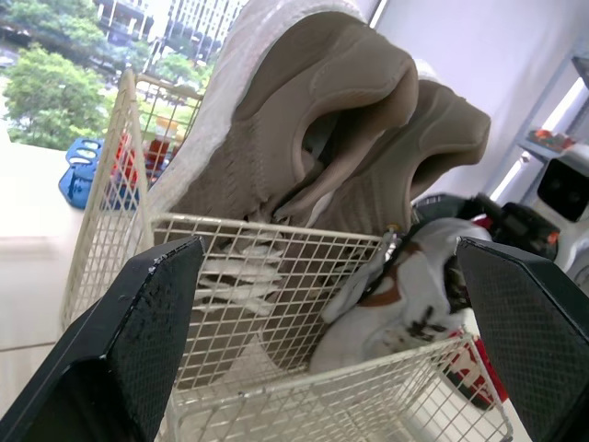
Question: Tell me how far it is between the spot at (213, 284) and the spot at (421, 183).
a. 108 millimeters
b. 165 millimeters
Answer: b. 165 millimeters

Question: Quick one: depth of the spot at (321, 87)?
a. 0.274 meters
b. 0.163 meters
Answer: b. 0.163 meters

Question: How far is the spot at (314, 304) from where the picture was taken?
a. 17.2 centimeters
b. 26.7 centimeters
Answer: b. 26.7 centimeters

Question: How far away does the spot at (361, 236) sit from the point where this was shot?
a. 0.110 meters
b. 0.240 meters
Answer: b. 0.240 meters

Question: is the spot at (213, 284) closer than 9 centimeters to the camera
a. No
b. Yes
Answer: a. No

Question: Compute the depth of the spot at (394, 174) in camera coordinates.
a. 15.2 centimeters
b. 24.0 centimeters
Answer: b. 24.0 centimeters

